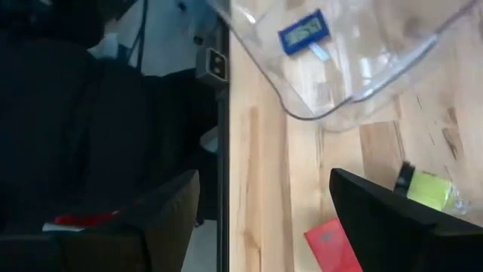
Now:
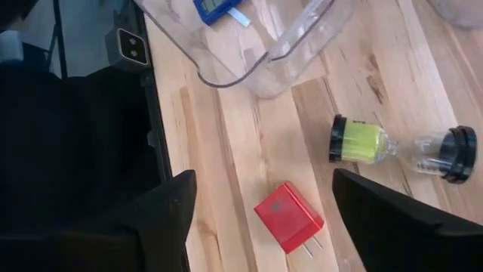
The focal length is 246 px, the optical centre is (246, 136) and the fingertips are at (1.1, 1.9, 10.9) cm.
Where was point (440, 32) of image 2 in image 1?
out of view
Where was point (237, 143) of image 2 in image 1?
[296, 167]
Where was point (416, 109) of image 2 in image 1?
out of view
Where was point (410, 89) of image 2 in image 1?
out of view
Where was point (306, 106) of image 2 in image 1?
[371, 146]
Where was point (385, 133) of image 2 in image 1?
[456, 190]
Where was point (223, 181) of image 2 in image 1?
[276, 199]
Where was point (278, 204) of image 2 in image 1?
[329, 235]
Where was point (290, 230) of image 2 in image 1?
[337, 263]
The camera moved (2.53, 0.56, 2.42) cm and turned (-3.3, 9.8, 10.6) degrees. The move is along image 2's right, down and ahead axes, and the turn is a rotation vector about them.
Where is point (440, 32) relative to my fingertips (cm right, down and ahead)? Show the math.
Match in image 1: out of view, so can't triangulate
Depth ≈ 21.8 cm
Right of the camera ≈ 17.5 cm
Down from the camera ≈ -9.3 cm
From the fingertips = (right, down, depth) - fingertips = (17.5, -9.3, 21.8) - (1.1, 1.9, 10.9) = (16.4, -11.2, 10.9) cm
Would closing now pinch that exact spot? no
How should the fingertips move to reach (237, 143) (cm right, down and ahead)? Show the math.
Match in image 1: (296, 167)
Lens distortion: small
Corrected for the turn = (296, 167) rotated by (3.3, -9.8, -10.6) degrees = (257, 147)
Shift in x = 257 - 237 = 20 px
Pixels from centre = 257 - 246 = 11 px
Depth = (focal length · move right - pixels from centre · move ahead) / shift = (246 · 2.53 - 11 · 2.42) / 20 = (622.38 - 26.62) / 20 = 595.76 / 20 = 29.8 cm
Right of the camera = (x - centre x) · depth / focal length = (237 - 246) · 29.8 / 246 = -1.1 cm
Down from the camera = (y - centre y) · depth / focal length = (143 - 136) · 29.8 / 246 = 0.8 cm
From the fingertips = (right, down, depth) - fingertips = (-1.1, 0.8, 29.8) - (1.1, 1.9, 10.9) = (-2.2, -1.1, 18.9) cm
Would closing now pinch that exact spot? no
